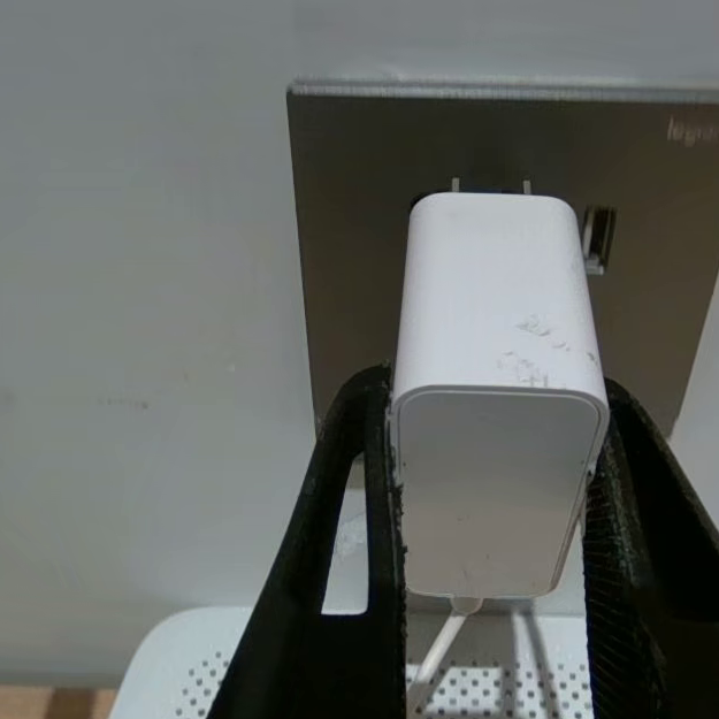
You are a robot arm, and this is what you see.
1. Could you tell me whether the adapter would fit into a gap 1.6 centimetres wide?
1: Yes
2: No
2: No
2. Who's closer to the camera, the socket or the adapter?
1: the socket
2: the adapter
2: the adapter
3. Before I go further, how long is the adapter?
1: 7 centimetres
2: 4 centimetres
1: 7 centimetres
